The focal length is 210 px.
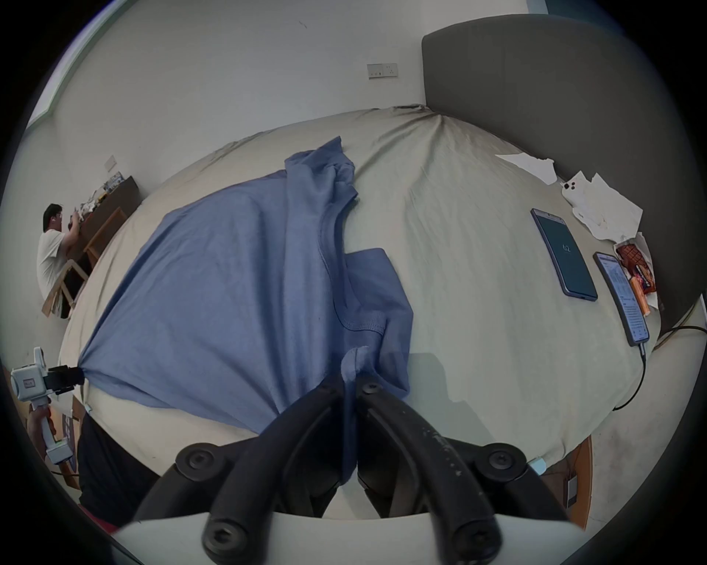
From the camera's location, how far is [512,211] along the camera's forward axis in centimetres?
24.8

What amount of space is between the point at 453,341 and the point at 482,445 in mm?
92

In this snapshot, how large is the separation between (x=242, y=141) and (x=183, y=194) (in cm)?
64.5

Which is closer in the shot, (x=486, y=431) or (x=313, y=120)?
(x=486, y=431)

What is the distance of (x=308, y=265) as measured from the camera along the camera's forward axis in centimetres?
19.8

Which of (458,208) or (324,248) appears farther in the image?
(458,208)

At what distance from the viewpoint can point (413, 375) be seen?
0.150 meters

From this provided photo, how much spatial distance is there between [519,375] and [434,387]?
0.080 m

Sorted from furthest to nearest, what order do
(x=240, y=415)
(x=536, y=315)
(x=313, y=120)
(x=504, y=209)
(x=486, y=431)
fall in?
(x=313, y=120) → (x=504, y=209) → (x=536, y=315) → (x=240, y=415) → (x=486, y=431)

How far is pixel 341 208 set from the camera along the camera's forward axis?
270 millimetres

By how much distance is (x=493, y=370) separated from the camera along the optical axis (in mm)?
138

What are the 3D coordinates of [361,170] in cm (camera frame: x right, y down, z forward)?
(1.4, -21.9, 37.1)

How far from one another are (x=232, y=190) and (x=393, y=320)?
48.5cm

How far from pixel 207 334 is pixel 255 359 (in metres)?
0.077

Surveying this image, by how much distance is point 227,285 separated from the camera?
0.226 meters

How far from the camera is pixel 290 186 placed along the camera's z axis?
0.315 meters

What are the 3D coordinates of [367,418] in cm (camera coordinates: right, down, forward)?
(0.6, 5.5, 7.3)

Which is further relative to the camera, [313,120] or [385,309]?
[313,120]

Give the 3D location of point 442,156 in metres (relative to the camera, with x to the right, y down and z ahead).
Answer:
(0.199, -0.285, 0.386)

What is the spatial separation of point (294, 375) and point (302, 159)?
436mm

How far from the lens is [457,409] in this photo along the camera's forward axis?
127mm

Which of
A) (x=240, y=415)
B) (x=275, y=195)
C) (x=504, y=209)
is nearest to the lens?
(x=240, y=415)

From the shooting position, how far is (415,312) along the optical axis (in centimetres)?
18.1
